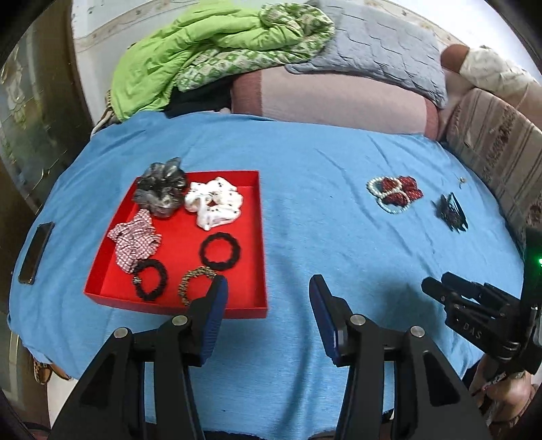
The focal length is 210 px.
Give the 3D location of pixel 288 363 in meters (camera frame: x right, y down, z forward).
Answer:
(0.019, 0.145, 0.185)

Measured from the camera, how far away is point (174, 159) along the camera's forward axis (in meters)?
0.306

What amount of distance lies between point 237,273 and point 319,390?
168 mm

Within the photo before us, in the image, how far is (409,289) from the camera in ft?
0.780

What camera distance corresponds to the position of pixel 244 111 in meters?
0.603

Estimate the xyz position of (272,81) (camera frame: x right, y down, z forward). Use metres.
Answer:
(0.008, -0.451, 0.532)

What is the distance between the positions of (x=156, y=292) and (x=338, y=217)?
0.288 meters

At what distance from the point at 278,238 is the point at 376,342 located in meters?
0.237

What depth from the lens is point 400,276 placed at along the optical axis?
0.831 feet

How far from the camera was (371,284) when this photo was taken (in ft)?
0.809

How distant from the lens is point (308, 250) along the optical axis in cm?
28.2

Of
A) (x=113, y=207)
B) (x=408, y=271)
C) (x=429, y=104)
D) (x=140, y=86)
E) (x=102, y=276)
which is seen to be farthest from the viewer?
(x=429, y=104)

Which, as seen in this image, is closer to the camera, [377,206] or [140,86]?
[377,206]

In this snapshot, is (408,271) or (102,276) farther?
(408,271)

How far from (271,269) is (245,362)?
11.9 cm

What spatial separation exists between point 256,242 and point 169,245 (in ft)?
0.412

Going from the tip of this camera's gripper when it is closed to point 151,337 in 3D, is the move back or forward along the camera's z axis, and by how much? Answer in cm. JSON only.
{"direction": "back", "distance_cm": 6.5}

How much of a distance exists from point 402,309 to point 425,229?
183 mm

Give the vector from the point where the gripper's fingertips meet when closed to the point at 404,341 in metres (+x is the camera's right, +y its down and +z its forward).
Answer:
(0.054, 0.011, -0.070)

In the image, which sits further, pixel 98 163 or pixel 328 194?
pixel 98 163

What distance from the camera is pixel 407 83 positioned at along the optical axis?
49.2 cm

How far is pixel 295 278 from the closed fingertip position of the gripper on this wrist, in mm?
129

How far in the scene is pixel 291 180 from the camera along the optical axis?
0.382 metres

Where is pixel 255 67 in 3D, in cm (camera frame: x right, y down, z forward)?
(-4.5, -49.7, 51.0)

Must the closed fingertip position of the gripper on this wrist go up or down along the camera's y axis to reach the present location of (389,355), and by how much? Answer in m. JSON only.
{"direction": "down", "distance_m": 0.017}

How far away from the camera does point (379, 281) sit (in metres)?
0.249

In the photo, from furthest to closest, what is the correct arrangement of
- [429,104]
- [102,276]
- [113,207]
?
[429,104] > [113,207] > [102,276]
